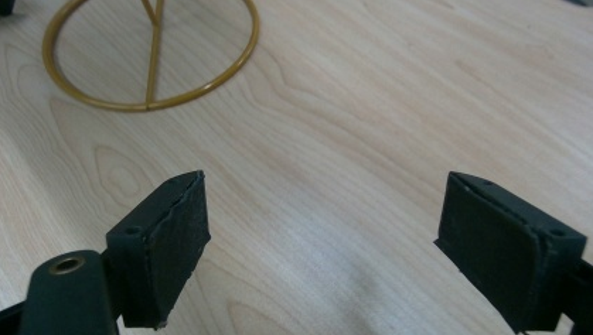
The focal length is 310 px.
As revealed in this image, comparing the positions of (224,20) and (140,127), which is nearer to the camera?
(140,127)

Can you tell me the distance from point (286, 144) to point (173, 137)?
0.07 metres

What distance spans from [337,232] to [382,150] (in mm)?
61

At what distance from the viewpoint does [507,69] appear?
0.746 feet

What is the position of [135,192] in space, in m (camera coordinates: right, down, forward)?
(-0.093, 0.015, 0.176)

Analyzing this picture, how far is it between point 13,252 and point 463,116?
27.6 cm

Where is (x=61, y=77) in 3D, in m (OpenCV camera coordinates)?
(-0.168, -0.065, 0.219)

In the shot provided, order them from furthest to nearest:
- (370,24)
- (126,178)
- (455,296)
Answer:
(370,24)
(126,178)
(455,296)

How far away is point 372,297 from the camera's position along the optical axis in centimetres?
15.7

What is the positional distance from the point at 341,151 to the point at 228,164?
0.07 metres

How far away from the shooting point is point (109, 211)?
17.1cm

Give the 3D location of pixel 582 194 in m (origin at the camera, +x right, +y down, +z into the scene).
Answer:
(0.170, 0.016, 0.182)

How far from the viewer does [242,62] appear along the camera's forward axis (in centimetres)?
22.4

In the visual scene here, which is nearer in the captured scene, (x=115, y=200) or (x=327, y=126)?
(x=115, y=200)

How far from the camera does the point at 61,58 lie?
0.23 meters

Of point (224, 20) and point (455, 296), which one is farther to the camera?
point (224, 20)

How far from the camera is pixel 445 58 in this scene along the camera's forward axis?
0.23 metres

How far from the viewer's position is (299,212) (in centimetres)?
17.6

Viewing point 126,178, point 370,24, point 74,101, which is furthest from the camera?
point 370,24

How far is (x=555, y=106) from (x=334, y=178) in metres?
0.17

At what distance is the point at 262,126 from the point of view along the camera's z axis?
201 millimetres

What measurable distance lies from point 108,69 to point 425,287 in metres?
0.25

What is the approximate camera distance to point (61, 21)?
0.25 meters
